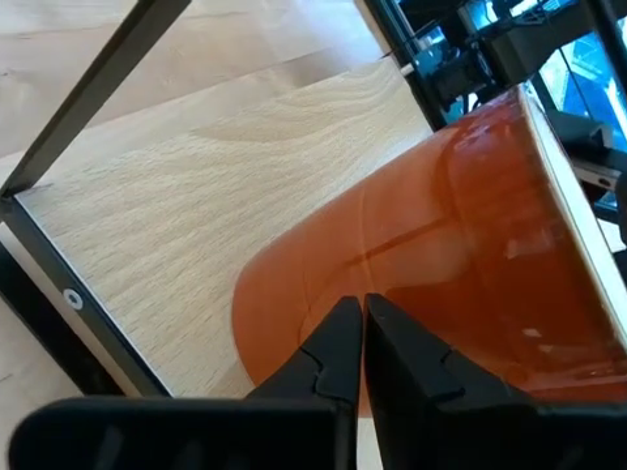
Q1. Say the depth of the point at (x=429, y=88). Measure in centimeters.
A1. 60.6 cm

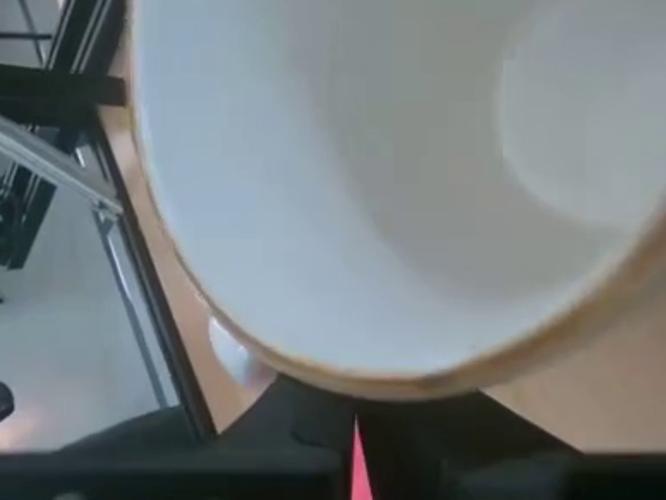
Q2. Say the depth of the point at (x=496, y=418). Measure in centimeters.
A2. 6.4 cm

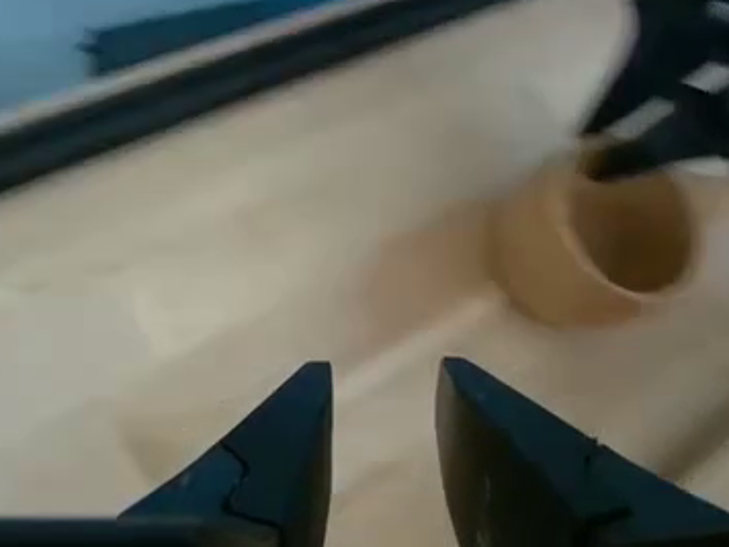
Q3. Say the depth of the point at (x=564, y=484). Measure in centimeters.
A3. 6.7 cm

